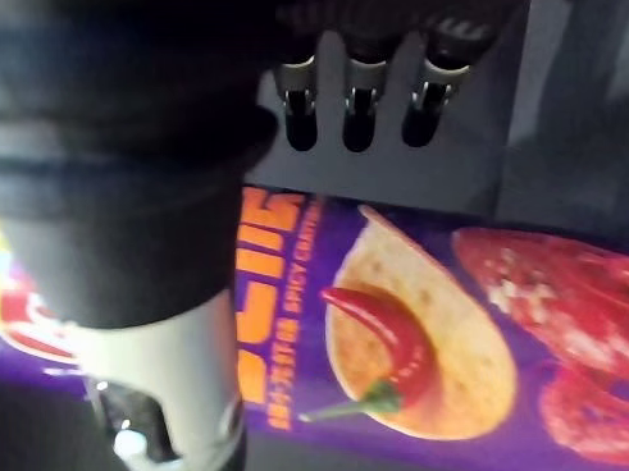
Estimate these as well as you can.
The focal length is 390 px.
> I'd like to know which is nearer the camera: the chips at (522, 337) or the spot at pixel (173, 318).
The spot at pixel (173, 318).
